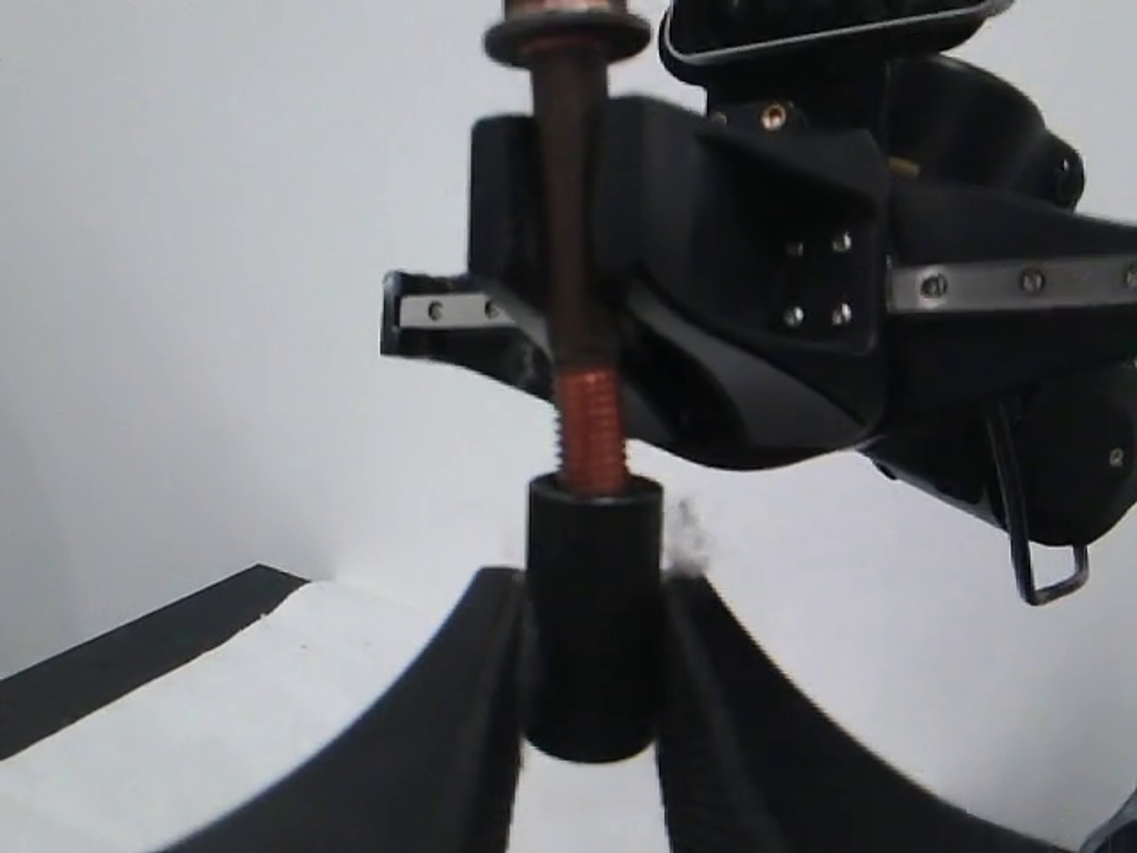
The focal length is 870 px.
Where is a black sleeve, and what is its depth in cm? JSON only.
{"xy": [597, 613], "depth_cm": 10.3}
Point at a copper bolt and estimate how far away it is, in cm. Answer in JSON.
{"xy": [572, 269], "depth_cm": 10.2}
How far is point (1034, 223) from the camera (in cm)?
13.5
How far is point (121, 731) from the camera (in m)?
0.589
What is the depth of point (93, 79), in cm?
77.1
